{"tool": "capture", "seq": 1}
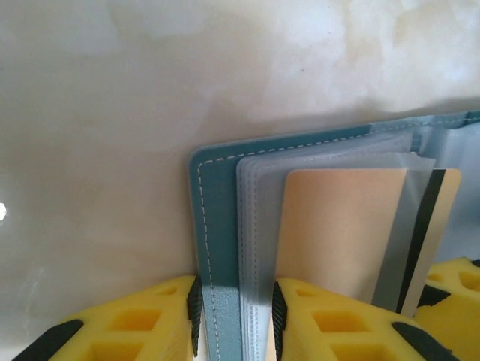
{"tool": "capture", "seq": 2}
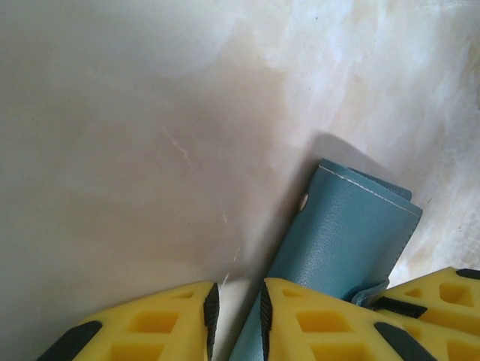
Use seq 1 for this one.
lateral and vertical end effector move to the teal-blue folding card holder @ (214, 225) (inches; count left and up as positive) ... 0, 1
